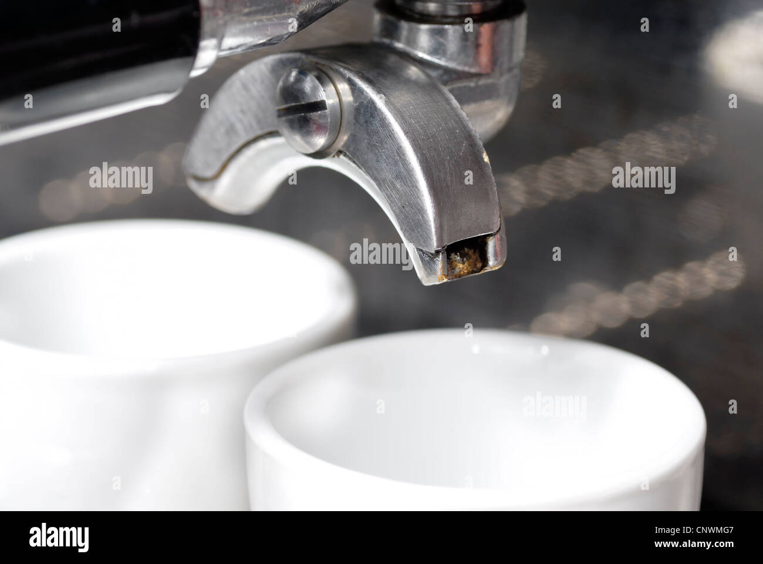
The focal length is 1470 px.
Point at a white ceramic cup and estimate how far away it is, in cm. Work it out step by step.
Location: (473, 426)
Opposite edges: (248, 426), (702, 429)
Apparent size = √((702 - 248)² + (429 - 426)²) = 454 px
Real size ≈ 7.0 cm
Distance from the camera = focal length × real size / apparent size = 1470 × 7.0 / 454 = 22.7 cm
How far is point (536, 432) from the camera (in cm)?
23.3
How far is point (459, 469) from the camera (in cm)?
23.5
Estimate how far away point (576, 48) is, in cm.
23.8
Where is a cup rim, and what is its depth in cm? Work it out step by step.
Location: (452, 493)
Opposite edges: (246, 416), (701, 451)
Apparent size = √((701 - 246)² + (451 - 416)²) = 456 px
Real size ≈ 6.1 cm
Distance from the camera = focal length × real size / apparent size = 1470 × 6.1 / 456 = 19.7 cm
